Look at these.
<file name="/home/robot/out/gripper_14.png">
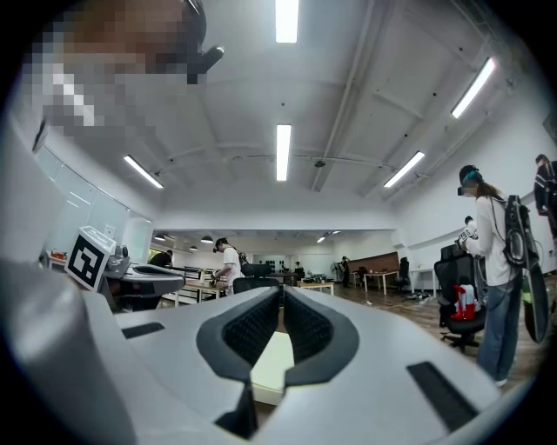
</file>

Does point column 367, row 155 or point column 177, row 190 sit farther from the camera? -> Point column 177, row 190
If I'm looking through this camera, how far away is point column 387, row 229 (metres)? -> Approx. 3.53m
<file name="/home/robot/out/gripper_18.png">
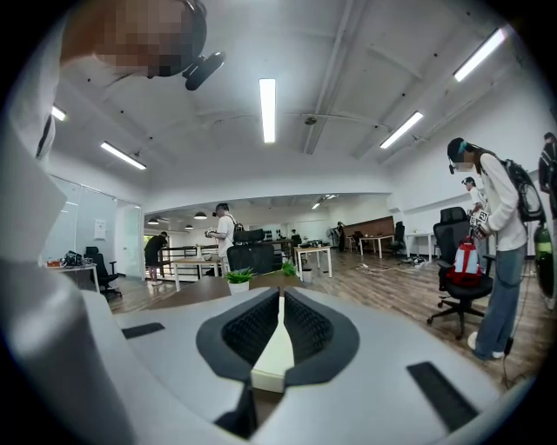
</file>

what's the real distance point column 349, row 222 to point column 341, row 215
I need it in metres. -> Approx. 0.49m
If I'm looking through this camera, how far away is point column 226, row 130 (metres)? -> Approx. 2.69m
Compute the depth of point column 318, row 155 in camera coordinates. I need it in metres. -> Approx. 3.49m
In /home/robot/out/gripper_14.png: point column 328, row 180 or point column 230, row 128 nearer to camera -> Point column 230, row 128
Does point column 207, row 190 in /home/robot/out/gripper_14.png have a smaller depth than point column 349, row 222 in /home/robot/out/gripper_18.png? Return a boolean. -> True
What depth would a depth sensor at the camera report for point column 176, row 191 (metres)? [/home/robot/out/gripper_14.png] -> Approx. 3.83m
